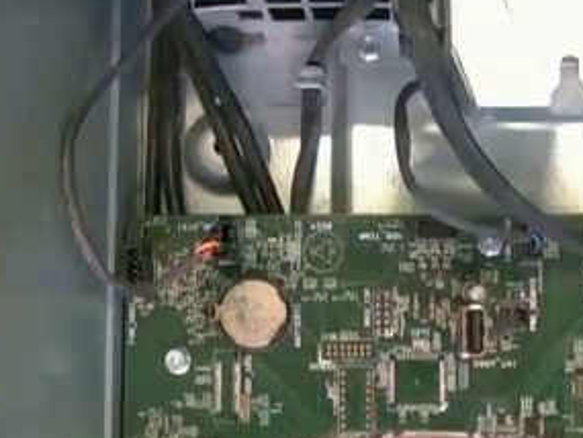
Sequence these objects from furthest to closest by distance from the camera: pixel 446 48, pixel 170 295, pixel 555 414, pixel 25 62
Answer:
1. pixel 170 295
2. pixel 555 414
3. pixel 25 62
4. pixel 446 48

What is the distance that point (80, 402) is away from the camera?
0.23 meters

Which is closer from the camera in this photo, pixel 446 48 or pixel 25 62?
pixel 446 48

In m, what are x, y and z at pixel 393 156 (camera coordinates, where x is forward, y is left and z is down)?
(0.262, -0.033, -0.020)

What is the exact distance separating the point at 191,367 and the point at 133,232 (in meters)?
0.04

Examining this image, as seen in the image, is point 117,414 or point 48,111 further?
point 117,414

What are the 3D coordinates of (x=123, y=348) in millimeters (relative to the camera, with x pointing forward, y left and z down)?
(251, 50, 40)

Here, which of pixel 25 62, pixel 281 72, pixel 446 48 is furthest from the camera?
pixel 281 72

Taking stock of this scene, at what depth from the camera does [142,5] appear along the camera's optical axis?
0.26 m

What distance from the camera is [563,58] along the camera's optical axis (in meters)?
0.17

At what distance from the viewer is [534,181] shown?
0.25 meters

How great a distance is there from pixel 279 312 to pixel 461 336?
0.177 ft

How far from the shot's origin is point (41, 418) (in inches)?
7.92

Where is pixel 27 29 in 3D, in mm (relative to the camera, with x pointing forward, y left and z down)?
(202, 61, -43)

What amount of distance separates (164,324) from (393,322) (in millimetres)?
69

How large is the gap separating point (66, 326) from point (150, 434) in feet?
0.16

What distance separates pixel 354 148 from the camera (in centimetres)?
26.5

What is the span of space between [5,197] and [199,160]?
92mm

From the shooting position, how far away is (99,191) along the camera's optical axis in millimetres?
241

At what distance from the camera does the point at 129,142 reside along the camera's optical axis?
0.869 feet

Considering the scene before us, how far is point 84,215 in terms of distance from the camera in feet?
0.76

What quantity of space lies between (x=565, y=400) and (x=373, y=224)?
0.257 ft

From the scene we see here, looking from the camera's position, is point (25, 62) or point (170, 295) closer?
point (25, 62)
